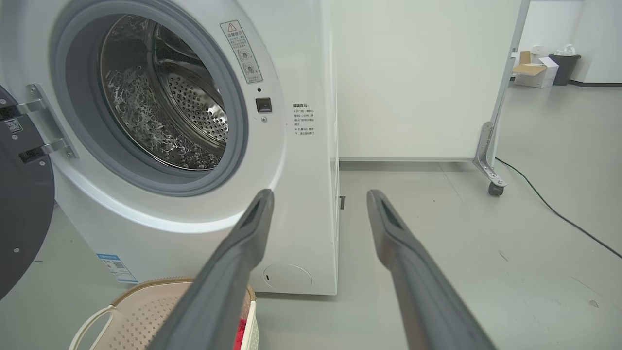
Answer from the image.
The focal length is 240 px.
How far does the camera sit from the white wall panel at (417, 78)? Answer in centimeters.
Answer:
Approximately 80.8 cm
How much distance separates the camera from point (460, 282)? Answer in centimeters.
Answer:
Approximately 56.2 cm
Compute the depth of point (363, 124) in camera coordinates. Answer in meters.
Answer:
Approximately 0.925 m
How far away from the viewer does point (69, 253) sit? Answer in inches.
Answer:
Approximately 28.9 in
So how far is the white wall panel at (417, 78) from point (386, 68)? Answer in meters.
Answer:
Approximately 0.115 m
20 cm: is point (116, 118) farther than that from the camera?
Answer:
Yes
